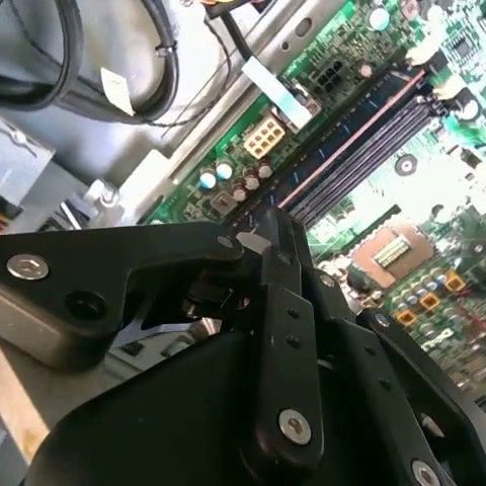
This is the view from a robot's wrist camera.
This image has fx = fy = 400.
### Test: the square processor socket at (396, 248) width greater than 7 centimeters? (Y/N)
N

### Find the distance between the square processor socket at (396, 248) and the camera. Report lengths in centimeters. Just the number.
23.8

